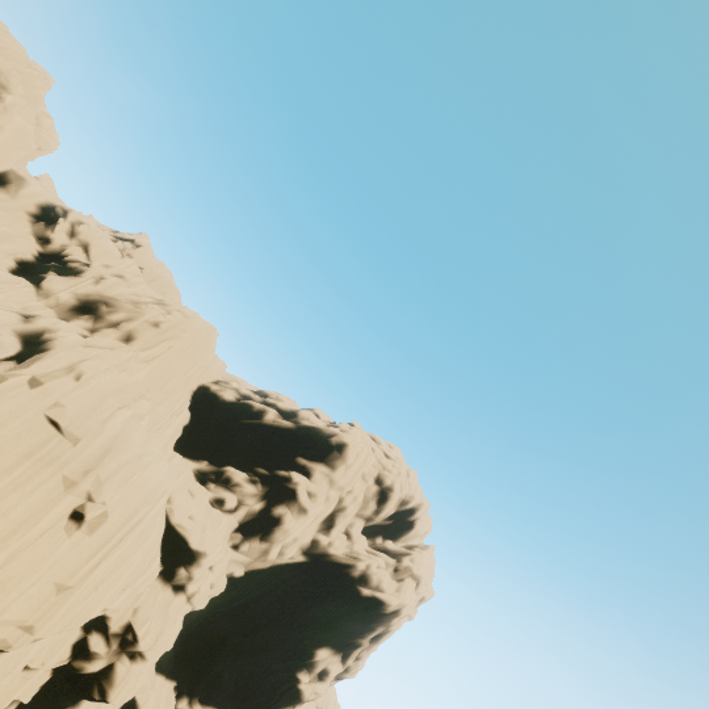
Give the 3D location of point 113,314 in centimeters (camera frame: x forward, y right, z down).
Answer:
(2867, -1666, -268)

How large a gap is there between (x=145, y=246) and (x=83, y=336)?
30954mm

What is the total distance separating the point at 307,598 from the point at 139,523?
2272cm

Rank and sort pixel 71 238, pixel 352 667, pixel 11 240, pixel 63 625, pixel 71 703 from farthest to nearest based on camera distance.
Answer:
pixel 352 667, pixel 71 238, pixel 11 240, pixel 71 703, pixel 63 625

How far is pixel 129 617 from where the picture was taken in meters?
23.6

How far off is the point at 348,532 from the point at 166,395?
21635mm

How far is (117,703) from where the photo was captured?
22761mm

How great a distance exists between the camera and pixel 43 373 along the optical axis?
19.6 m

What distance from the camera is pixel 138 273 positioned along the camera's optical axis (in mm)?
40939

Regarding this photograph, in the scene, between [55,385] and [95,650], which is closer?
[55,385]

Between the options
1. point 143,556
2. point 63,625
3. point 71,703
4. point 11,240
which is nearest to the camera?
point 63,625

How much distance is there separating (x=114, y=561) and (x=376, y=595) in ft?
84.7

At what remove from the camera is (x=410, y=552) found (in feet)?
140

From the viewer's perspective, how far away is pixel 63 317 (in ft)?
88.3

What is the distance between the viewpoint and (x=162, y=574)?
2619cm

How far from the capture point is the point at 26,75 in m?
39.6

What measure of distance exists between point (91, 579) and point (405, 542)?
3390 centimetres

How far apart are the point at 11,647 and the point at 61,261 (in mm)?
27871

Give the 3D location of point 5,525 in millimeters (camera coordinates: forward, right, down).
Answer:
(16356, -14028, 6915)

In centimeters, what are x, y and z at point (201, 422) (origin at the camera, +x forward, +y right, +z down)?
(3683, -1367, 610)

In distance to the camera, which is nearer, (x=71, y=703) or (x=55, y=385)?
(x=55, y=385)

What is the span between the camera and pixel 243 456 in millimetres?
35207

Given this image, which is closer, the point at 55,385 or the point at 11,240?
the point at 55,385
